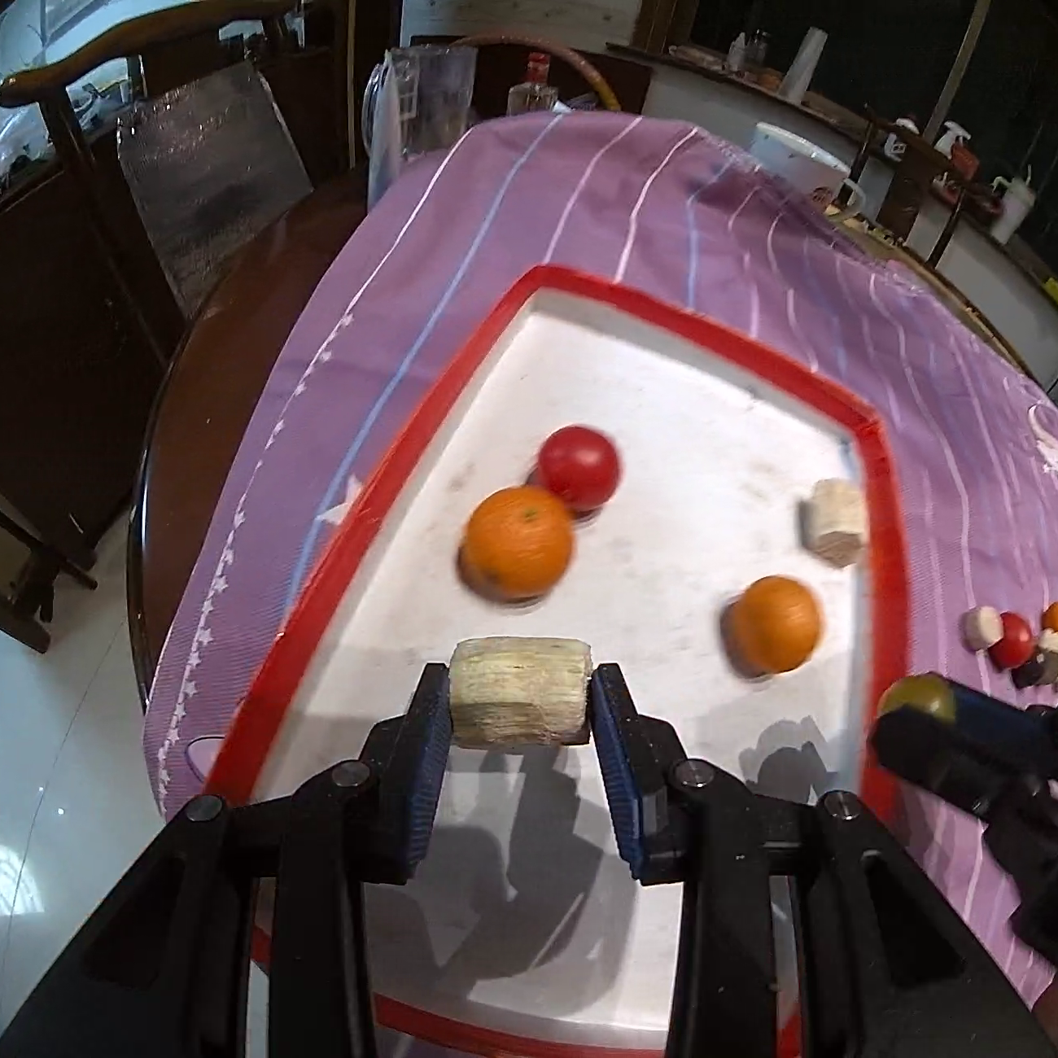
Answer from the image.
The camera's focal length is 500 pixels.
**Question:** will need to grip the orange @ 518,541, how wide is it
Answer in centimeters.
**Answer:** 3.4cm

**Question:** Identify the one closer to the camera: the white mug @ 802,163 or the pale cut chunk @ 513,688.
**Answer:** the pale cut chunk

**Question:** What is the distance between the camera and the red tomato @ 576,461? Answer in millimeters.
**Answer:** 170mm

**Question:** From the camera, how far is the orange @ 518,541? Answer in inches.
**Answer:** 5.9in

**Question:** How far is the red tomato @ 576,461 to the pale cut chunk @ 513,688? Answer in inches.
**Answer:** 3.5in

